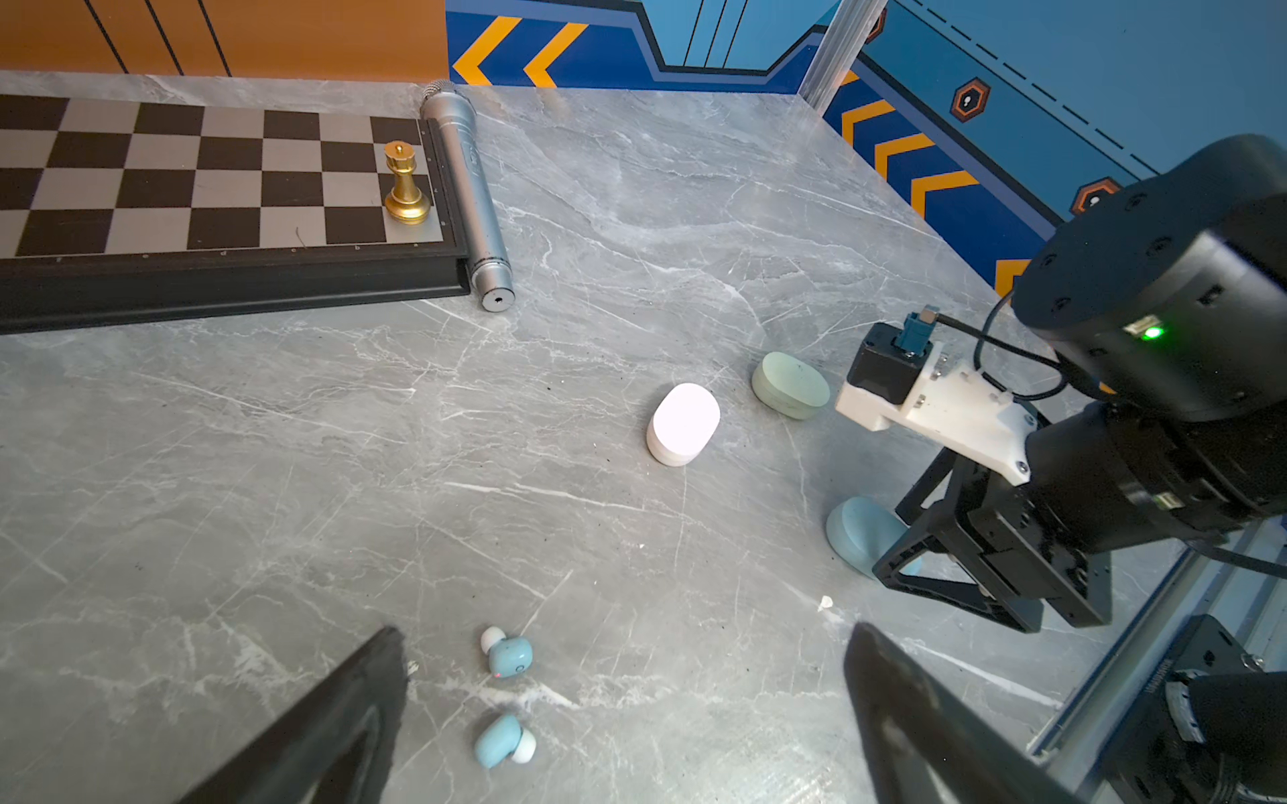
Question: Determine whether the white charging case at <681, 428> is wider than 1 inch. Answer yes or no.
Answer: Yes.

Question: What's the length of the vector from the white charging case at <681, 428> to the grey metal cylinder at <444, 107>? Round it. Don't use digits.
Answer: Thirteen inches.

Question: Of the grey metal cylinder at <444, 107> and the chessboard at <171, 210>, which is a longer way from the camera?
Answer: The grey metal cylinder.

